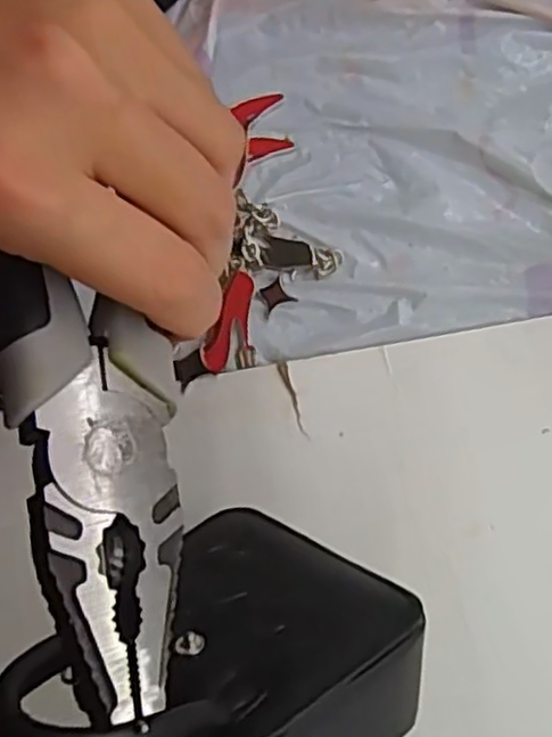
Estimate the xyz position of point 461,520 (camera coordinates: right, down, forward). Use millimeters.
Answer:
(65, 51, 259)

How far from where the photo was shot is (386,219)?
284mm

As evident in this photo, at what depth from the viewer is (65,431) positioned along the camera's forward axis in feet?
0.541

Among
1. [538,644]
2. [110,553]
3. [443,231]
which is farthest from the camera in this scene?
[443,231]

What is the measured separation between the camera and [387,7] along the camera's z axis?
0.297 meters

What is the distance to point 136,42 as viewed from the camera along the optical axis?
0.535 ft

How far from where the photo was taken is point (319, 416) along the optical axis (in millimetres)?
273

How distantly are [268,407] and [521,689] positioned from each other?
0.126 meters

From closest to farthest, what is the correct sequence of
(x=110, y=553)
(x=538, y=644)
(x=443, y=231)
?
(x=110, y=553) < (x=538, y=644) < (x=443, y=231)

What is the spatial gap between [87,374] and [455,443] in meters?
0.144

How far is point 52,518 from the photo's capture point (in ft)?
0.521

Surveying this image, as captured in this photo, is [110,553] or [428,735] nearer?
[110,553]

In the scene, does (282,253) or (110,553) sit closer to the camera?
(110,553)

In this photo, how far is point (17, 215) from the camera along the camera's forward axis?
0.149m

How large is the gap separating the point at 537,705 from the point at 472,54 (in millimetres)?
243

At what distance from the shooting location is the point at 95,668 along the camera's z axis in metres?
0.155

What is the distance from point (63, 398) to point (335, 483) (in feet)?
0.415

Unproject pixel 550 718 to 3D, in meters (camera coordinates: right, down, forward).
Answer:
(0.090, 0.112, 0.244)

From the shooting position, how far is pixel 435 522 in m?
0.260

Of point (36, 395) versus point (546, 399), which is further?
point (546, 399)

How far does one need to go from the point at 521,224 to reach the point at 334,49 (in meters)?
0.109

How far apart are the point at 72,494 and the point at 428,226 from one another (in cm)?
17.5

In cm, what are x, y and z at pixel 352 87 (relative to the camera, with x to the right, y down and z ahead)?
(3.2, -11.8, 29.7)
